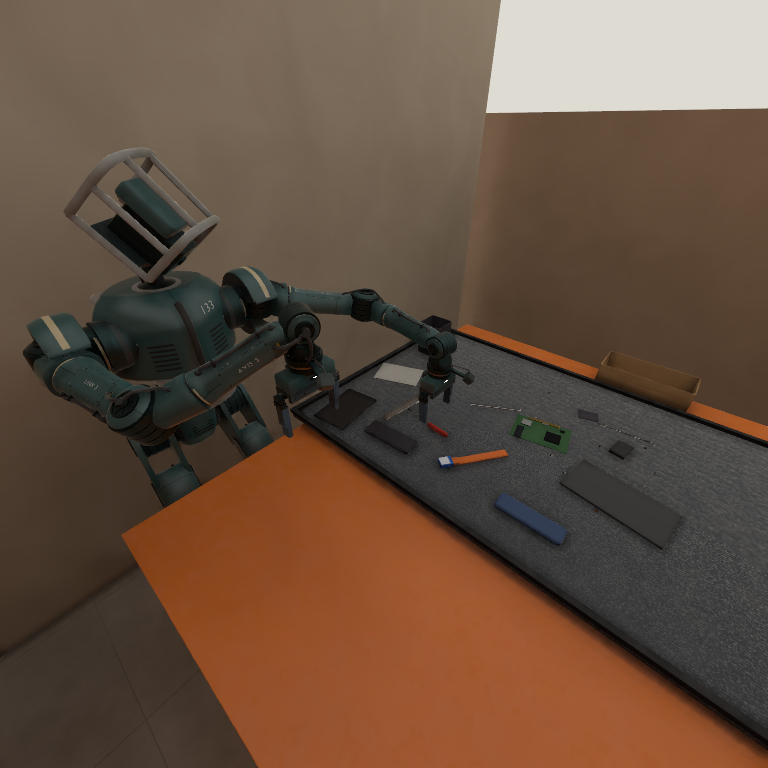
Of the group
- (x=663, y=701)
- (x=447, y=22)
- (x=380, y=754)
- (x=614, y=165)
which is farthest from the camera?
(x=614, y=165)

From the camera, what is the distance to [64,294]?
1.03 m

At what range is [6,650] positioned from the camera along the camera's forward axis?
128.6 centimetres

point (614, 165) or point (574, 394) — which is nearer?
point (574, 394)

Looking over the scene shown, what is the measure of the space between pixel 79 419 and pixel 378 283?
4.658 ft

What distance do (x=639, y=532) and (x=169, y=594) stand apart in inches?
39.76

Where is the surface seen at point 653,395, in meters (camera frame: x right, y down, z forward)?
(0.899, 0.038, 1.230)

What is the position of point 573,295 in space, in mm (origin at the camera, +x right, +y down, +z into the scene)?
(1258, -588, 2448)

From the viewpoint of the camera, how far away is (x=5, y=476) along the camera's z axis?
1092mm

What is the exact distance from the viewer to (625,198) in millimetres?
2052

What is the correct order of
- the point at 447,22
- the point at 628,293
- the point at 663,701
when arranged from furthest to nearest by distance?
the point at 628,293
the point at 447,22
the point at 663,701

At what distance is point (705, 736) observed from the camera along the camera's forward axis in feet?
1.87

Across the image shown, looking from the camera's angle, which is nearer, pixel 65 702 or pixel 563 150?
pixel 65 702

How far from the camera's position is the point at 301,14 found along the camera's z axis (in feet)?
3.97

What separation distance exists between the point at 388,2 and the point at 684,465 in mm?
1918

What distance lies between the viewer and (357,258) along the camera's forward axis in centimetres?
181.9

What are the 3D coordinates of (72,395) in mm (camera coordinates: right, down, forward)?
(-562, 21, 666)

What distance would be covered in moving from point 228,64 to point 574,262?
210.8 centimetres

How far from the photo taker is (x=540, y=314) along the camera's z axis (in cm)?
265.2

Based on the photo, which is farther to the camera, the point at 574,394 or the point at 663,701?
the point at 574,394

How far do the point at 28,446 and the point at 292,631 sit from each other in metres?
1.03

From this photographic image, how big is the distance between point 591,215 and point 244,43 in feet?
6.47

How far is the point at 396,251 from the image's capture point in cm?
201.8
